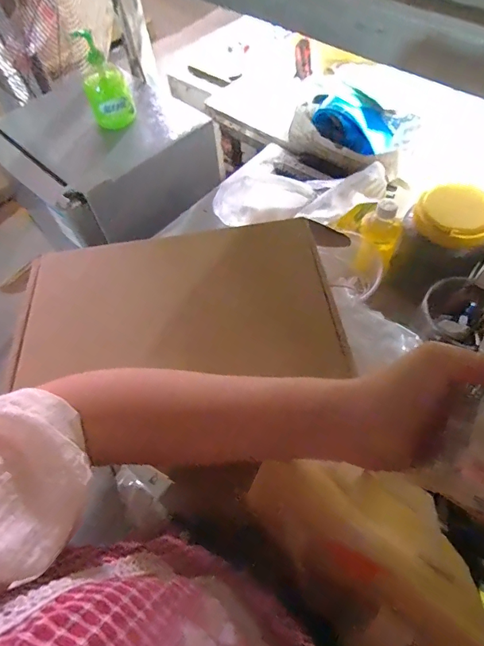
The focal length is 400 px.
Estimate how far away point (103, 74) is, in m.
0.727
